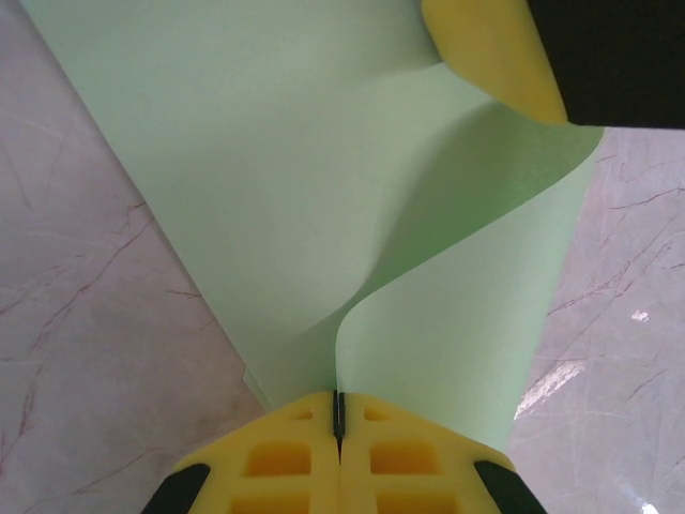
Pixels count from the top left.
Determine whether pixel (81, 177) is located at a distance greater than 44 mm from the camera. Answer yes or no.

yes

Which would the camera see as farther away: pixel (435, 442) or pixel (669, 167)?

pixel (669, 167)

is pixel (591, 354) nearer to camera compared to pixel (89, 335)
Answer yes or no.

no

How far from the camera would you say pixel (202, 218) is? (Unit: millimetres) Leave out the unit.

81

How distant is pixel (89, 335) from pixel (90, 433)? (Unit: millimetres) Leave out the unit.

20

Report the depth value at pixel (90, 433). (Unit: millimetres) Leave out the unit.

81

